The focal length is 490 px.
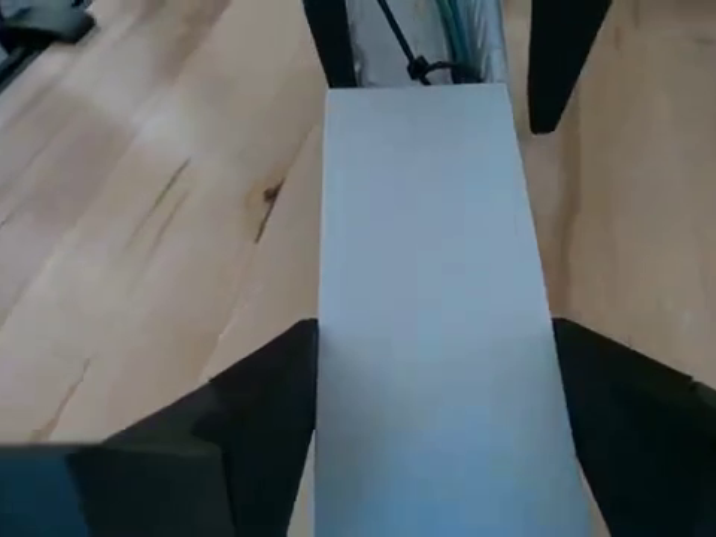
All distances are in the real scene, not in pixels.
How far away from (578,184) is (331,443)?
17.0cm

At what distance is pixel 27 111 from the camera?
0.275 m

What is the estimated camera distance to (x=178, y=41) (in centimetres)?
30.2

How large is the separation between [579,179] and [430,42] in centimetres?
10.9

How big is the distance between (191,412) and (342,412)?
0.106 ft

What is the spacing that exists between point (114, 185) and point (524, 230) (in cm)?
20.1

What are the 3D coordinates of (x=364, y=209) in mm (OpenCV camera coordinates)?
(2, -14, 112)

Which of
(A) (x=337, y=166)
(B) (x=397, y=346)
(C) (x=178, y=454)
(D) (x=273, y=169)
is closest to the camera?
(C) (x=178, y=454)

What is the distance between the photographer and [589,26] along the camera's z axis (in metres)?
0.127

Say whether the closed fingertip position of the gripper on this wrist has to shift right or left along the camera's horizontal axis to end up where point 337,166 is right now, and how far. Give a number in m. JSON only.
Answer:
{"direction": "left", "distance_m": 0.023}

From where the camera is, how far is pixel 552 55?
0.431ft

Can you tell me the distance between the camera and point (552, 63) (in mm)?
132

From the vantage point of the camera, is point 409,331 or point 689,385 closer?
point 689,385

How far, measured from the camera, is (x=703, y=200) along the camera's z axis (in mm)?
195

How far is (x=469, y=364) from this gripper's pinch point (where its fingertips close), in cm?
1.3

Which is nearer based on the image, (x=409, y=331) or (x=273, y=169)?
(x=409, y=331)

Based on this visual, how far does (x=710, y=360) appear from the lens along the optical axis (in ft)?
0.519

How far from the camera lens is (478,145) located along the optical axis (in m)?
0.118

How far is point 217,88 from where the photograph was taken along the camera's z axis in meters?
0.271

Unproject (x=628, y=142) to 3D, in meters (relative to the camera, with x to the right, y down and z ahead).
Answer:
(0.127, -0.059, 0.218)

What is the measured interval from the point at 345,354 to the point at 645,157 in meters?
0.188

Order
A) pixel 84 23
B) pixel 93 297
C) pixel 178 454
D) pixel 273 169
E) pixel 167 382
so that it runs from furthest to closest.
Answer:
pixel 84 23 > pixel 273 169 > pixel 93 297 > pixel 167 382 > pixel 178 454

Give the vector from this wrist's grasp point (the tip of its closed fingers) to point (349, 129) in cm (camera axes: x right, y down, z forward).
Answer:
(-2.0, -5.4, 1.5)

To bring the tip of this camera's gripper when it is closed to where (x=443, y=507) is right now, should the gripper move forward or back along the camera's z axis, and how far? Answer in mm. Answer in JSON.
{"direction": "back", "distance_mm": 23}

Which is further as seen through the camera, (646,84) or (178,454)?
(646,84)

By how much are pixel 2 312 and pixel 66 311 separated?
2.6cm

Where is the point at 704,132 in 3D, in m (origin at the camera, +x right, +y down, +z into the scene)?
(0.164, -0.065, 0.217)
